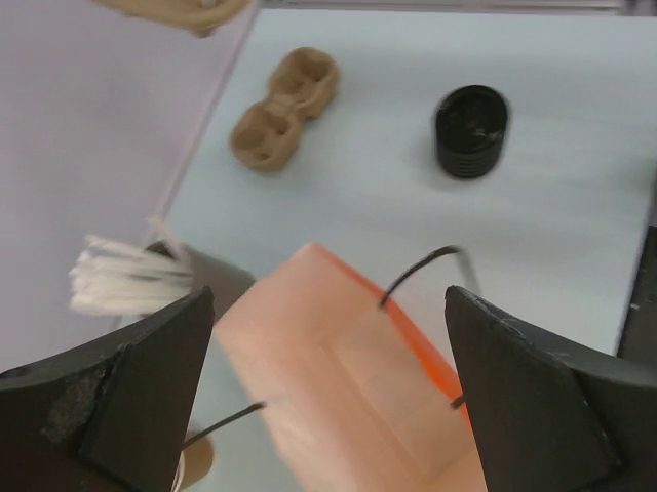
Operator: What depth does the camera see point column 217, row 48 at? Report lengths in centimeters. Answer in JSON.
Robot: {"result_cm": 76.5}
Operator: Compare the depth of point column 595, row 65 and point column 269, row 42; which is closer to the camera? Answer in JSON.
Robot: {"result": "point column 595, row 65"}
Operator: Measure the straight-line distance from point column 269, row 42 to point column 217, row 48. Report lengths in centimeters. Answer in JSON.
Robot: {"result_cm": 10.2}
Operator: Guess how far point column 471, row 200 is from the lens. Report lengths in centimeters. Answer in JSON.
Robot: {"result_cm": 54.6}
